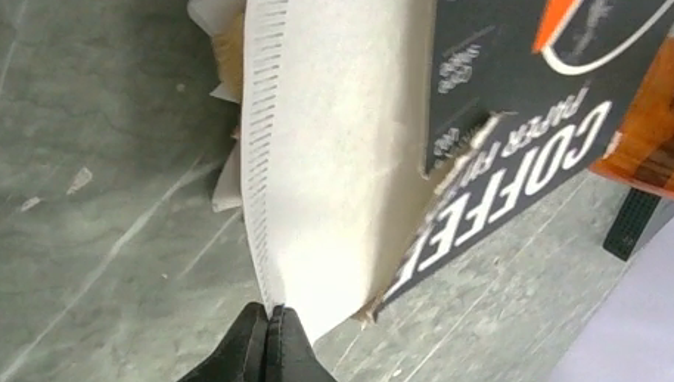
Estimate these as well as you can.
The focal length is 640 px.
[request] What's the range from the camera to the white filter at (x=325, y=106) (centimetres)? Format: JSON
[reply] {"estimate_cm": 12.1}
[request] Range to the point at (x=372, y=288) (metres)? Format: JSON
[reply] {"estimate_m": 0.171}
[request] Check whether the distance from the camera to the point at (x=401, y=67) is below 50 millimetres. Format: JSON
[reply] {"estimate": false}
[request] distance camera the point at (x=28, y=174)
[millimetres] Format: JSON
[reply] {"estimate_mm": 141}
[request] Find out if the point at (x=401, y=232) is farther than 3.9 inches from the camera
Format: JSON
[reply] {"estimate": true}
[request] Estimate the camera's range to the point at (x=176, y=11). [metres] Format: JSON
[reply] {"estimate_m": 0.148}
